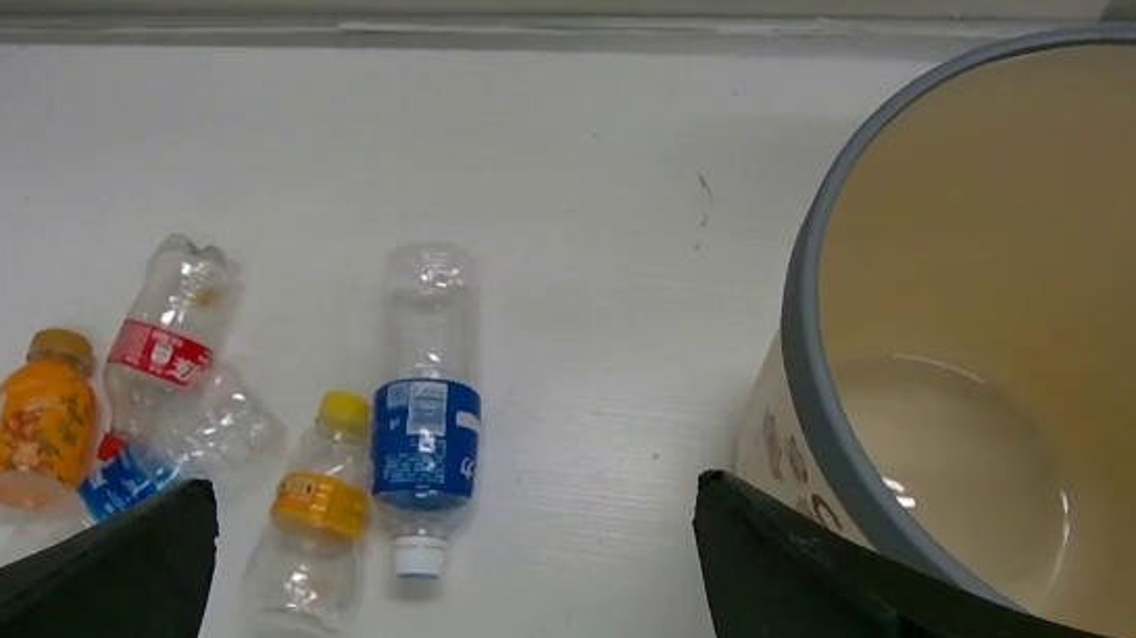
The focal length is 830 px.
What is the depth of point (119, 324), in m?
0.600
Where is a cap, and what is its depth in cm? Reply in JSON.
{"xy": [422, 555], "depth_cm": 47.1}
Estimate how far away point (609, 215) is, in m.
0.586
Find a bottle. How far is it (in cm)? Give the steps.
Location: (426, 409)
Edge pixels: (374, 411), (480, 411)
Size in pixels = 480 - 374 = 106 px
Physical size ≈ 6.4 cm
Depth = focal length · physical size / size in pixels = 830 · 6.4 / 106 = 50.1 cm
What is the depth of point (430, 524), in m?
0.489
